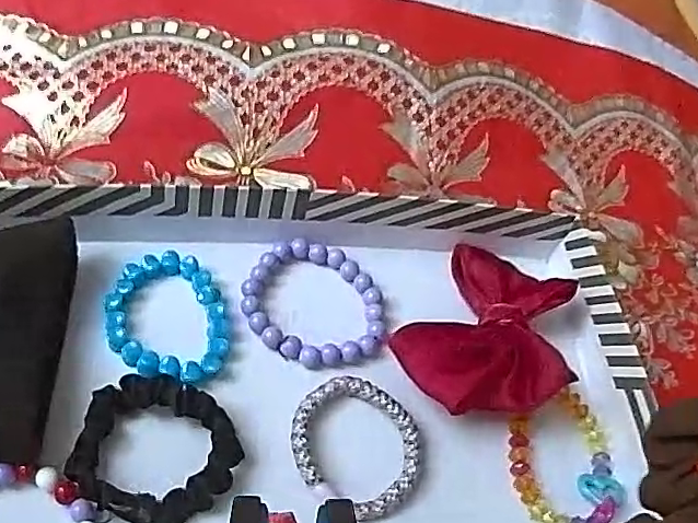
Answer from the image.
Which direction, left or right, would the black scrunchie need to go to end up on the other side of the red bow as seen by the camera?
right
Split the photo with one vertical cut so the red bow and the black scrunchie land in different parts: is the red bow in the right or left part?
right
